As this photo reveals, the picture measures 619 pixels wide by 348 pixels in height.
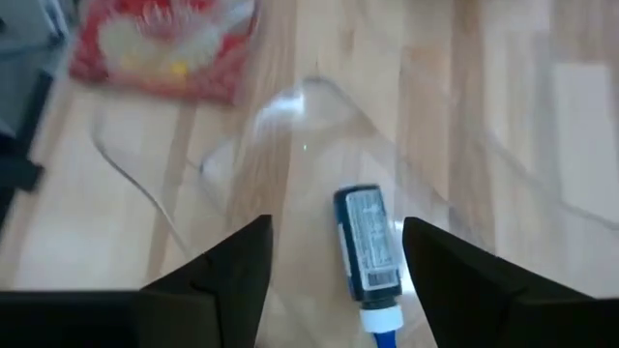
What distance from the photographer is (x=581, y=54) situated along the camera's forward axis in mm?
271

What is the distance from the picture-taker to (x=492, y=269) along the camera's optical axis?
67mm

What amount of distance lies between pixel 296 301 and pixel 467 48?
0.26 metres

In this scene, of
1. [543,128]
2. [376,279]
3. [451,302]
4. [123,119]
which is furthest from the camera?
[123,119]

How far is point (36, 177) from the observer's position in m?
0.27

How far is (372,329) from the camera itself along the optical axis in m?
0.20

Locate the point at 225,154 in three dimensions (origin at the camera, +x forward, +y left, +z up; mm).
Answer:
(269, 72, 19)

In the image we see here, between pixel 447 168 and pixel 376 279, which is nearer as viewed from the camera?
pixel 376 279

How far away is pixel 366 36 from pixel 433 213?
170 millimetres

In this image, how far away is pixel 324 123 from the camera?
0.27 metres

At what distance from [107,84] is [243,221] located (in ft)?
0.61

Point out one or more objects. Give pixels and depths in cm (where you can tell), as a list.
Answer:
- clear tray [291,116]
- small bottle [368,246]: 20.6 cm

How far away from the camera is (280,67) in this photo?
0.29 meters

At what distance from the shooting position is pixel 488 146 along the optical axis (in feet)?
0.84

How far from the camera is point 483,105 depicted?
10.47 inches

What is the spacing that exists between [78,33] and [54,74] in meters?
0.05

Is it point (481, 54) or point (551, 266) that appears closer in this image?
point (551, 266)

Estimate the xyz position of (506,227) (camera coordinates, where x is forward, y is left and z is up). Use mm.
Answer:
(241, -151, -40)
